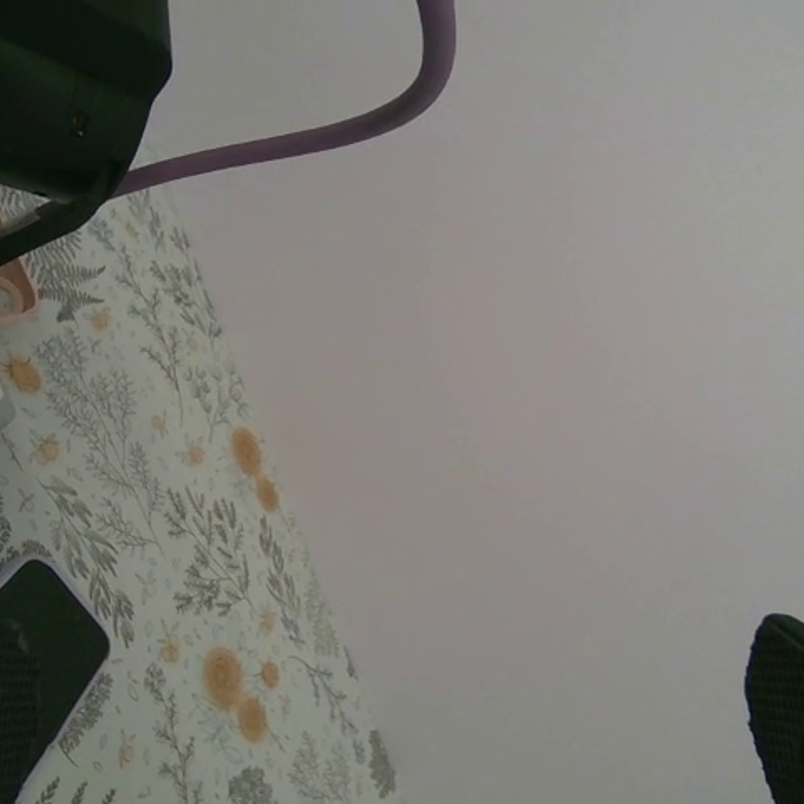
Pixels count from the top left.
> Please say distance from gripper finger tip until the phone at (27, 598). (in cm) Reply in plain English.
The fingertips are 31.9 cm from the phone at (27, 598).
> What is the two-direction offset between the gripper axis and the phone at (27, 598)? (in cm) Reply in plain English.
To line the gripper up with the phone at (27, 598) in its own frame, it should move 18.3 cm to the left and 16.5 cm down.
